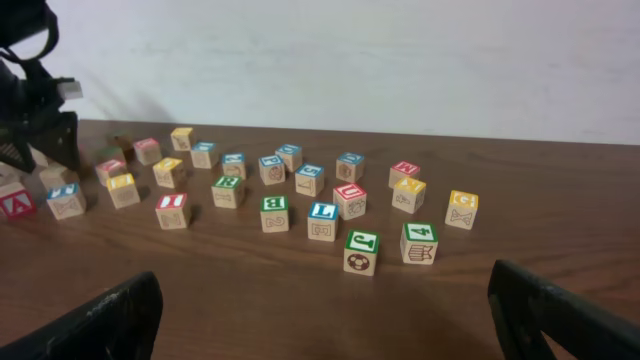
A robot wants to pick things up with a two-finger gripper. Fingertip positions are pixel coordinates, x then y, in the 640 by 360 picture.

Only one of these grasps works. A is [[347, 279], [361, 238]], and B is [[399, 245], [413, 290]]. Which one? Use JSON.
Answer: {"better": "A", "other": "misses"}

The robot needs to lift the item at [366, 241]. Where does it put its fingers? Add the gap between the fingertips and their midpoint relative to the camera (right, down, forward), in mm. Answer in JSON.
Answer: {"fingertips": [[336, 253], [387, 264]], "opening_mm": 52, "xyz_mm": [45, 81, 326]}

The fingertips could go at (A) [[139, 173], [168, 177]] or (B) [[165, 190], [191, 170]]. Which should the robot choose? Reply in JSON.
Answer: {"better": "B", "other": "finger_hits_object"}

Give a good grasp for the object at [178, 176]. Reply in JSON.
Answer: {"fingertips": [[157, 193], [186, 166]]}

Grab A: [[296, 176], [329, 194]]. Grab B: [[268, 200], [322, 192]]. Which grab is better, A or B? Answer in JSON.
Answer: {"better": "A", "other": "slips"}

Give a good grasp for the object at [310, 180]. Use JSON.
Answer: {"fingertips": [[284, 191], [335, 184]]}

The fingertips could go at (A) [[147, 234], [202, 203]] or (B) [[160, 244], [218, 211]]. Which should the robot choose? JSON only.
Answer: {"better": "A", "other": "slips"}

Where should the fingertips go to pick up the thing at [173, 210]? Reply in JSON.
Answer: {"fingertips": [[154, 218], [198, 216]]}

